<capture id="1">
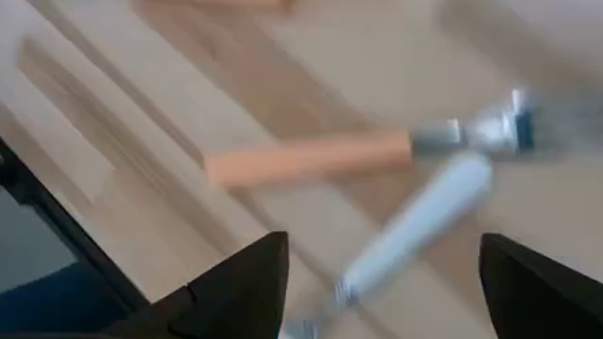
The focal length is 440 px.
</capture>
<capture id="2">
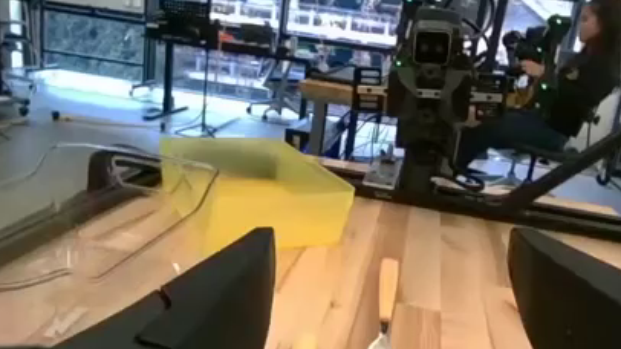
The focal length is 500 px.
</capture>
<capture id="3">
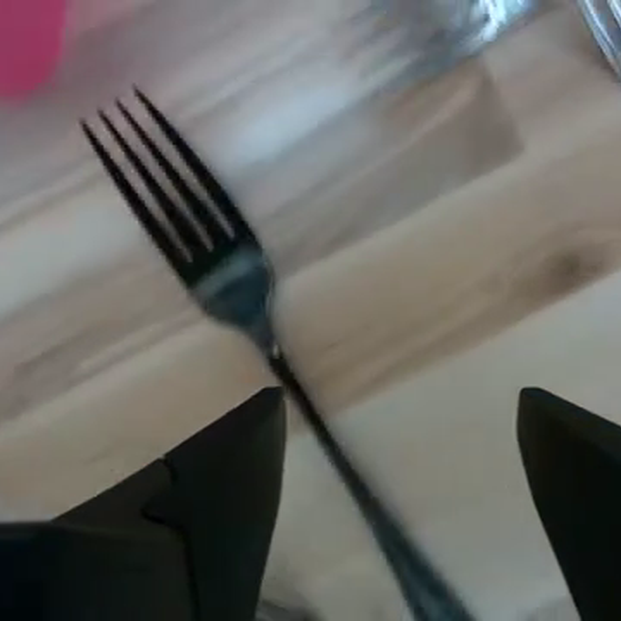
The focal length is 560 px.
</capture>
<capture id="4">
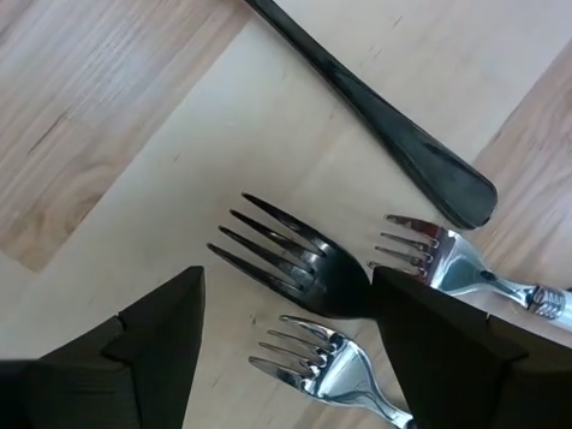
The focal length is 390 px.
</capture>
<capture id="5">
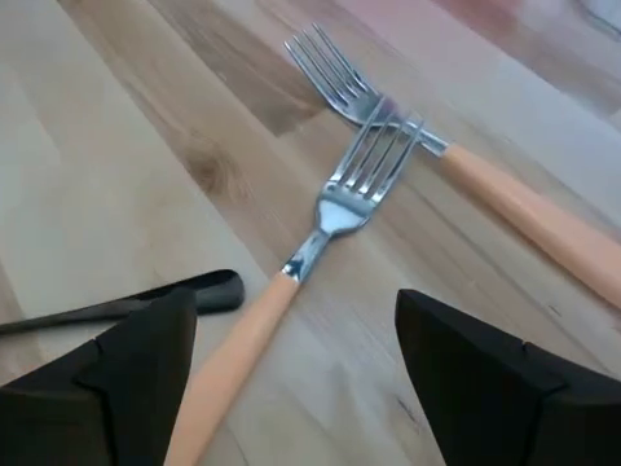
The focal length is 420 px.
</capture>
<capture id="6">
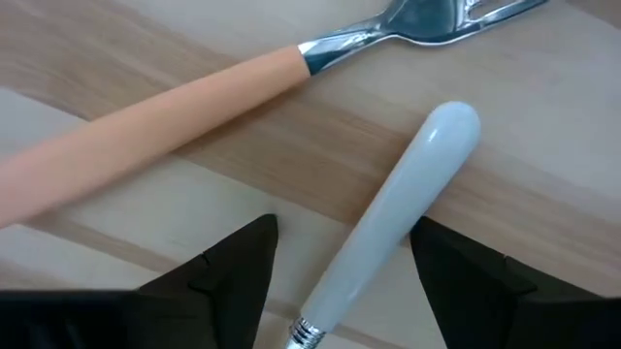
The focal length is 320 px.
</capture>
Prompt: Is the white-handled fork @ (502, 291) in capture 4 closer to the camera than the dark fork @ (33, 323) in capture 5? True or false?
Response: True.

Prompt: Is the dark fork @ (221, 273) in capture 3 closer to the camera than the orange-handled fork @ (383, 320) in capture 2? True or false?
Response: True.

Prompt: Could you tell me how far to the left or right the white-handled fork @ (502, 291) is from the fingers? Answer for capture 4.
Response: 3.1 in to the right.

